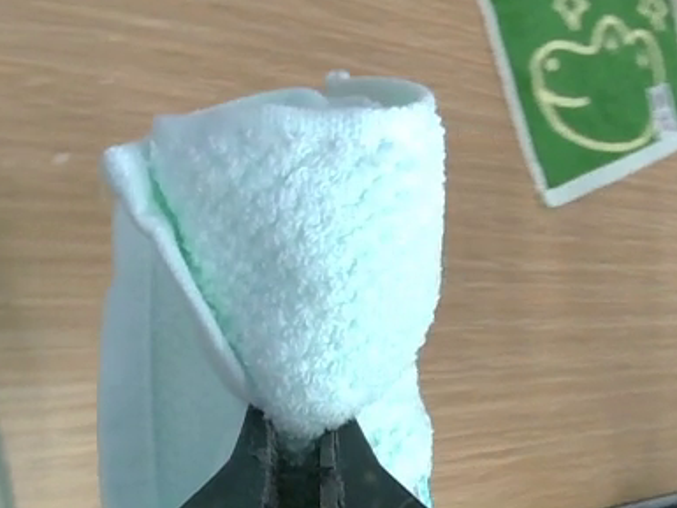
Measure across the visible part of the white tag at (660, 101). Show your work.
True size ≈ 4.6 cm
Edges: (656, 85), (669, 132)
Size in pixels = √((669 − 656)² + (132 − 85)²) = 49 px
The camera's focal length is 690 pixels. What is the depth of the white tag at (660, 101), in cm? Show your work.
Depth = focal length × true size ÷ size in pixels = 690 × 4.6 ÷ 49 = 64.8 cm
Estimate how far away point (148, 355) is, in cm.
15.1
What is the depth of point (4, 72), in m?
0.37
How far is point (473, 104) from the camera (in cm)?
53.1
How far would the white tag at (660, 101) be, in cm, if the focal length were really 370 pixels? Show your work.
Depth = focal length × true size ÷ size in pixels = 370 × 4.6 ÷ 49 = 34.7 cm
